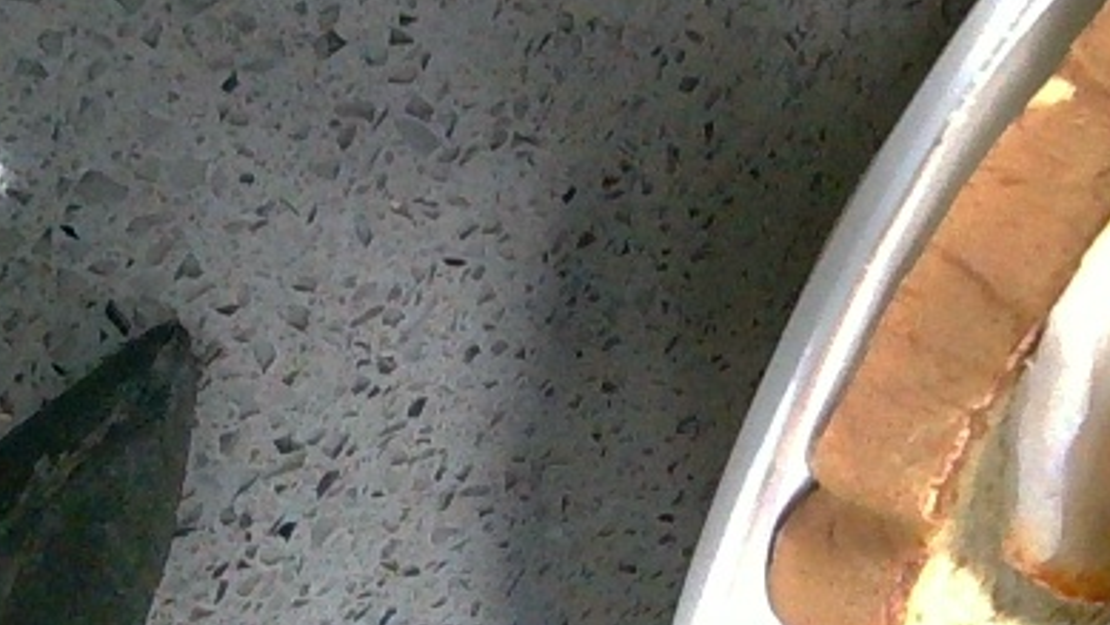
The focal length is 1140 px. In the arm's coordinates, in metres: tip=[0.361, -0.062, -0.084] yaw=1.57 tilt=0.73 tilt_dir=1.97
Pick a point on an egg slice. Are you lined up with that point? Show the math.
Egg slice: pixel (1085, 372)
Going straight down, the gripper lands at: (506, 295)
Error right in the image ≈ 0.062 m
Error up in the image ≈ -0.014 m
Image right, in the arm's axes = (cos(yaw), sin(yaw)) = (cos(1.57), sin(1.57)) = (0.001, 1.000)
Image up, in the arm's axes = (-sin(yaw), cos(yaw)) = (-1.000, 0.001)
Move = error right × image right + error up × image up = 0.062 × (0.001, 1.000) + (-0.014) × (-1.000, 0.001) = (0.014, 0.062) m
Target = tip + move = (0.361, -0.062) + (0.014, 0.062) = (0.375, 0.000) m
Length of the move = √(0.014² + 0.062²) = 0.064 m
Lined up (within 0.02 m)? 0.064 ≥ 0.02, so no
